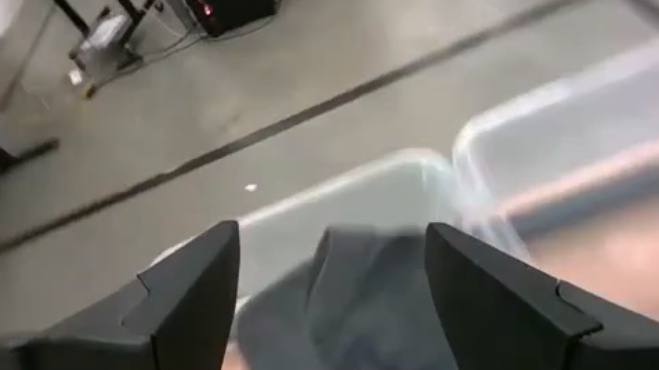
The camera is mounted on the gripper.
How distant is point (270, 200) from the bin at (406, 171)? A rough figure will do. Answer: approx. 5 feet
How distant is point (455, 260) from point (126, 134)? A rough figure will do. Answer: approx. 9 feet
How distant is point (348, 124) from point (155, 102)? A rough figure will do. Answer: approx. 4 feet
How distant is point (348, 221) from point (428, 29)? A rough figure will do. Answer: approx. 6 feet
